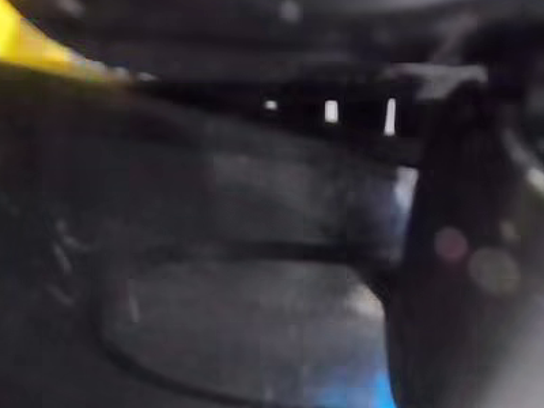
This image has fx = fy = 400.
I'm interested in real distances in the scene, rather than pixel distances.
A straight line from pixel (167, 291) to pixel (431, 95) would be 2.7 in long.
From where the picture was taken, pixel (354, 265) is about 3.5 in away.
Measured from the camera, pixel (431, 95) is 2.8 in away.
